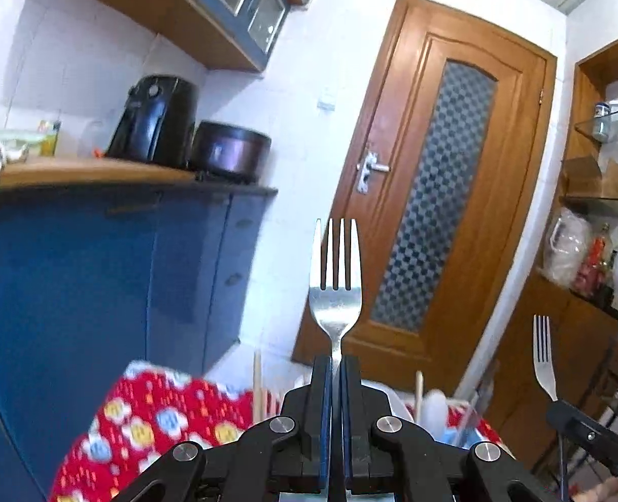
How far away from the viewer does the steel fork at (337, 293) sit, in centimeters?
Estimated at 13.7 cm.

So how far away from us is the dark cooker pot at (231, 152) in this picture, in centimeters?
Maybe 108.7 cm.

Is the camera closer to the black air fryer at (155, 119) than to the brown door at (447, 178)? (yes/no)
Yes

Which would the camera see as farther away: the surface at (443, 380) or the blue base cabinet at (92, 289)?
Farther: the surface at (443, 380)

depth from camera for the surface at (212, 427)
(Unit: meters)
0.317 m or so.

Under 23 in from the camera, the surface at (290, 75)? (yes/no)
No

